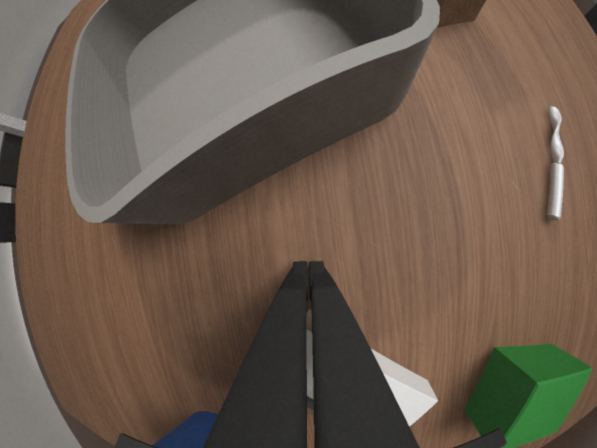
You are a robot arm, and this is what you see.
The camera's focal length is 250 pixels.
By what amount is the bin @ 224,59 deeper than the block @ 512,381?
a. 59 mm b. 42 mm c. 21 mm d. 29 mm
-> a
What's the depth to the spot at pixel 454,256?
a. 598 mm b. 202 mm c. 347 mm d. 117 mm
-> d
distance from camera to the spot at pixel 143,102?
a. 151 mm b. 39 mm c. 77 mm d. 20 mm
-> a
